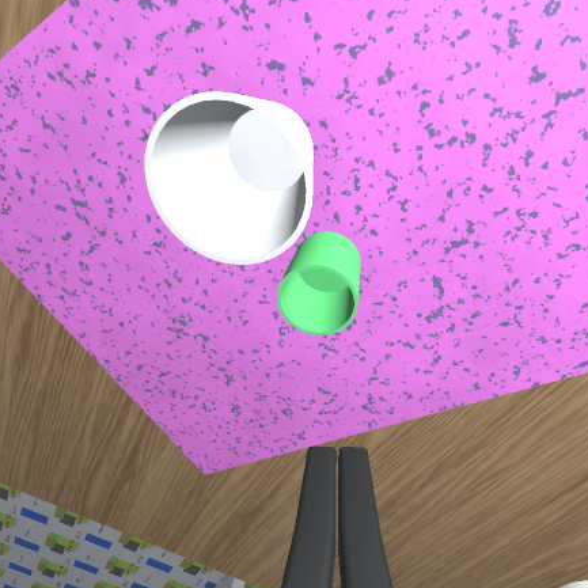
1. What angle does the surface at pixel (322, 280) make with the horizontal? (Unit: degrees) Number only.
0
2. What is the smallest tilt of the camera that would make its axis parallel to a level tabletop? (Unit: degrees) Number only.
58
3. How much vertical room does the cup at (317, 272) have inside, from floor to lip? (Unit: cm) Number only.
4.7
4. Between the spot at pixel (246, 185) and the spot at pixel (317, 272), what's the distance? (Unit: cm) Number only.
7.1
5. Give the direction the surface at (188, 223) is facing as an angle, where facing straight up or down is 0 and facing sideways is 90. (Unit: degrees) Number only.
81
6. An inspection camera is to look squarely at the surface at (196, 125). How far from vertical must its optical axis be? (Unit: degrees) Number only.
81
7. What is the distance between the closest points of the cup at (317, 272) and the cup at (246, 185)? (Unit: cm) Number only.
2.2
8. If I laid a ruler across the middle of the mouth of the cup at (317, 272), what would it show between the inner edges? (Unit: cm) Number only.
4.2
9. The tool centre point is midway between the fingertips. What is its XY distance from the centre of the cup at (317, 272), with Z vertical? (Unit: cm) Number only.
2.3
